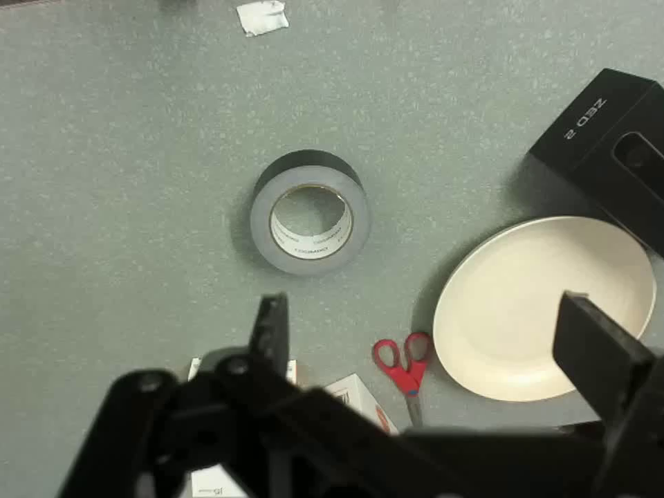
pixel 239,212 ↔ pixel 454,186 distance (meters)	0.230
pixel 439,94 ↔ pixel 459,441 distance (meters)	0.448
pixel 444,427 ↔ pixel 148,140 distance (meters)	0.539
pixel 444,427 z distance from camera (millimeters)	714
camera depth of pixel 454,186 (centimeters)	54.2
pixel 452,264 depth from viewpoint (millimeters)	588
